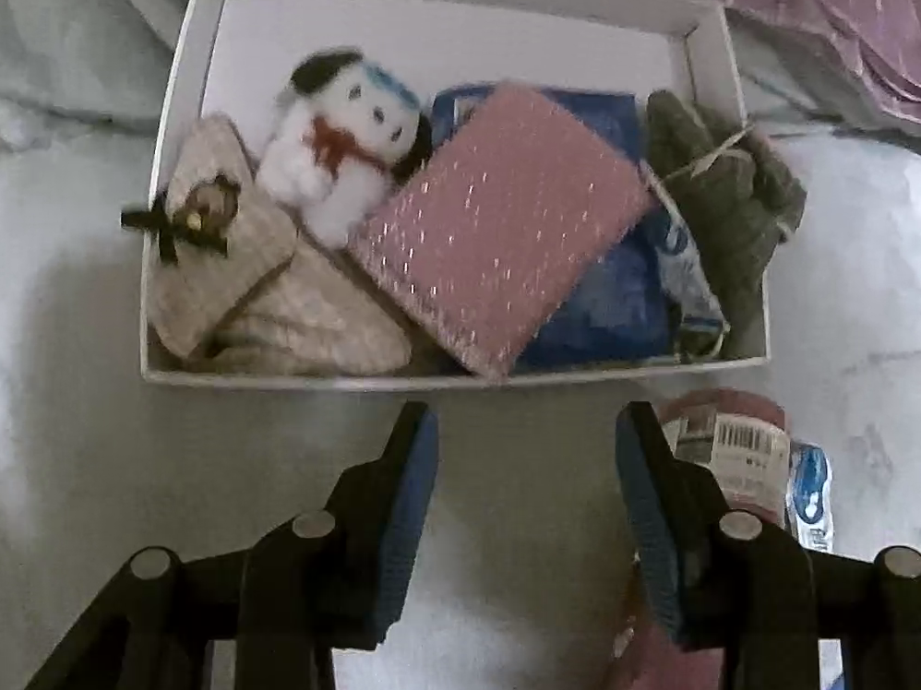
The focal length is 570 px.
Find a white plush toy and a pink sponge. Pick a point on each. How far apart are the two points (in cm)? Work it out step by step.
White plush toy: pixel (350, 136), depth ≈ 20.1 cm
Pink sponge: pixel (483, 245), depth ≈ 21.0 cm
Gap across the image ≈ 6.4 cm
Depth gap = 21.0 − 20.1 = 0.9 cm
Total distance = √(gap across the image² + depth gap²) = √(6.4² + 0.9²) = 6.5 cm
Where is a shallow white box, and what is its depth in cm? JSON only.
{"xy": [442, 16], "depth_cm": 26.0}
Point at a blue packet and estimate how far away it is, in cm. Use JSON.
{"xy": [615, 315], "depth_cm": 23.3}
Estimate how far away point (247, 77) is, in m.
0.228
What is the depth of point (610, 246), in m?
0.220
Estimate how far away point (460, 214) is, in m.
0.212
